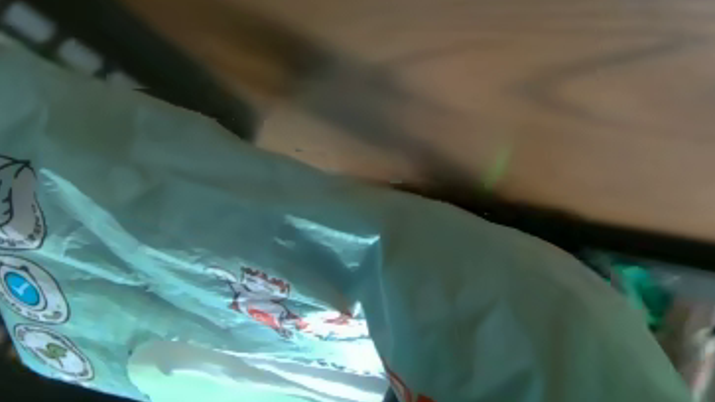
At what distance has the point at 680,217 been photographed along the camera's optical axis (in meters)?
0.359

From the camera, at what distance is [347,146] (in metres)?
0.545

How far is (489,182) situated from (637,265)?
12.2cm

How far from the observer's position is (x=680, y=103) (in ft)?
0.838

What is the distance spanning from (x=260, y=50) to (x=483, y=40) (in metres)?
0.188

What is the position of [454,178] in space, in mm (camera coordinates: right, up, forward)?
(76, 18, 493)

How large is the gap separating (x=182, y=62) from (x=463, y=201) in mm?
248

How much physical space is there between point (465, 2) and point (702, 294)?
0.294m

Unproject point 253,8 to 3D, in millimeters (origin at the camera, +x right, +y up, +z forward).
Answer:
(-58, 110, 376)

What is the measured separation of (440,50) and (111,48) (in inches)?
10.11

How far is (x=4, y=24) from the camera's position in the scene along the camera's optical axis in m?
0.404

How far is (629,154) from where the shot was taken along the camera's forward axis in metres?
0.321

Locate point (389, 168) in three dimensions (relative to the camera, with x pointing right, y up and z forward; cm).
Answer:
(2.9, 2.8, 55.0)

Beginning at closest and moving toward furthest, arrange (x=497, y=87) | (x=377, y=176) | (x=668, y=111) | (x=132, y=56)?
1. (x=668, y=111)
2. (x=497, y=87)
3. (x=132, y=56)
4. (x=377, y=176)

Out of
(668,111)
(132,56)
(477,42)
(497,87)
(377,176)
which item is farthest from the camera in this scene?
(377,176)

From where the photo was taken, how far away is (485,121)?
1.209 feet

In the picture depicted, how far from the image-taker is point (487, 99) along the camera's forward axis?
34.2 centimetres

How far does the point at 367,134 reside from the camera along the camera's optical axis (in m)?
0.491

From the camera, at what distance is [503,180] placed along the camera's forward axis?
446 mm

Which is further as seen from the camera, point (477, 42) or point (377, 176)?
point (377, 176)

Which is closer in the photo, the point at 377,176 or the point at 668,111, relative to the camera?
the point at 668,111

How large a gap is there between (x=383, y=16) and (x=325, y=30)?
53 mm

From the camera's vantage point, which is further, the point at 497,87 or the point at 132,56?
the point at 132,56
